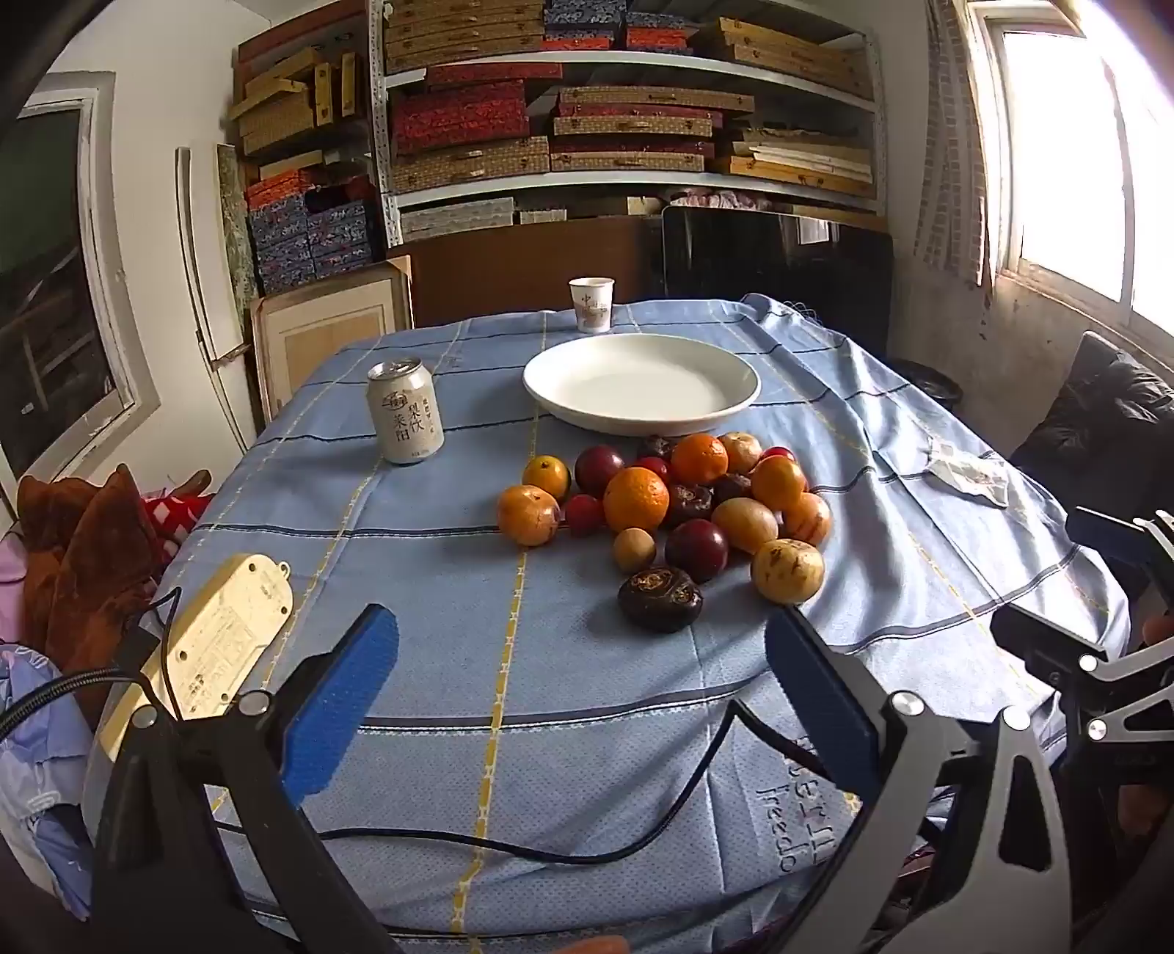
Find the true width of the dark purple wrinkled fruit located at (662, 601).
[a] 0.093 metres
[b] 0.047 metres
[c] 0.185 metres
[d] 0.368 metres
b
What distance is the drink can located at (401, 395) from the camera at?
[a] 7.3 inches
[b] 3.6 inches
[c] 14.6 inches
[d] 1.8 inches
c
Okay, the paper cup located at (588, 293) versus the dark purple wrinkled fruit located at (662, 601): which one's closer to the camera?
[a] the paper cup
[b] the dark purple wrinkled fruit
b
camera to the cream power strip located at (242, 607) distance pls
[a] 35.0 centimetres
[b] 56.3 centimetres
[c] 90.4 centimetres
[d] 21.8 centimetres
d
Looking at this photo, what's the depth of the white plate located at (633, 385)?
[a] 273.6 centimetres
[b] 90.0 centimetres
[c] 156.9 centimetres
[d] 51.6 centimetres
d
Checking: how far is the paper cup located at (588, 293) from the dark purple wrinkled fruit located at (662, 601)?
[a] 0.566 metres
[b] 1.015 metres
a
